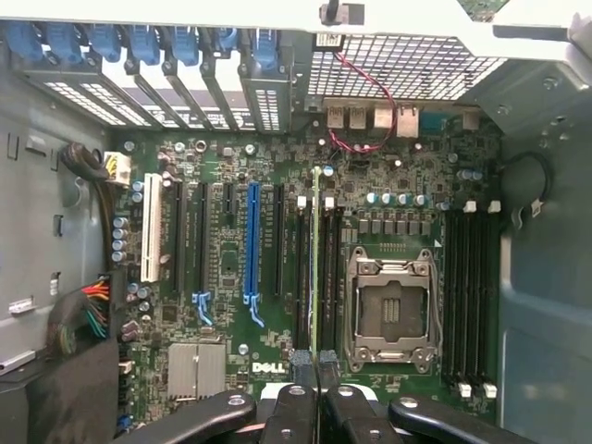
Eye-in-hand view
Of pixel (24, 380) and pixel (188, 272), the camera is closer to pixel (24, 380).
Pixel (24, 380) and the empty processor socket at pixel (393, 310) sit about 0.249 m from each other.
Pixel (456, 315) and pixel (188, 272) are 0.225 m apart.
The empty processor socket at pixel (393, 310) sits 0.301 m from the camera.
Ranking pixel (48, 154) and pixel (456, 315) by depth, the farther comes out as pixel (456, 315).
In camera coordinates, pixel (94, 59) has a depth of 0.194 m.
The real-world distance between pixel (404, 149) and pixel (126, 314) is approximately 0.269 m.
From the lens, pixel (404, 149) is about 0.306 m away.
